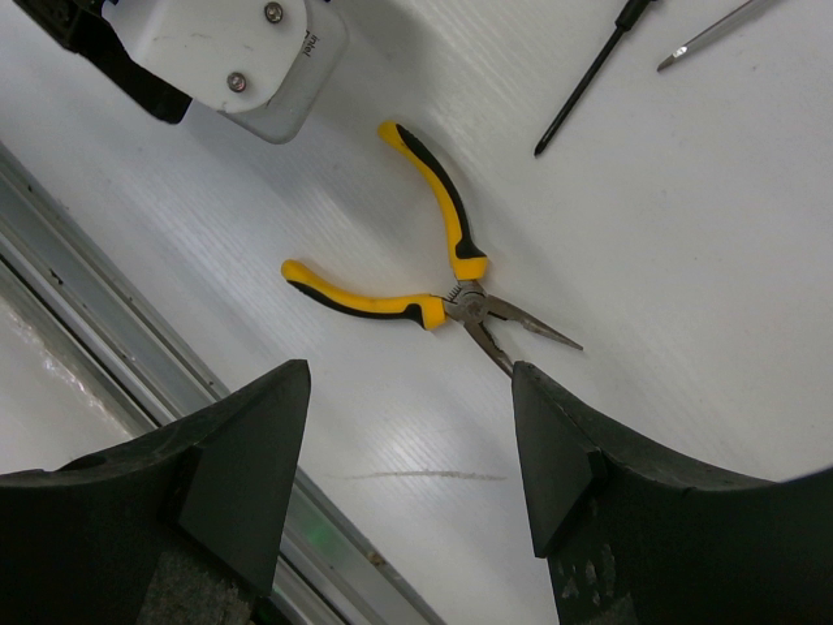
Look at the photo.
Operator: Is the metal rail at (117,274)'s pixel x-coordinate less than half the image width?
1) no
2) yes
Robot: 2
Operator: Looking at a see-through print of this image from behind, is the yellow-handled pliers at (471,305) to the right or left of the metal rail at (117,274)?
1) right
2) left
Robot: 2
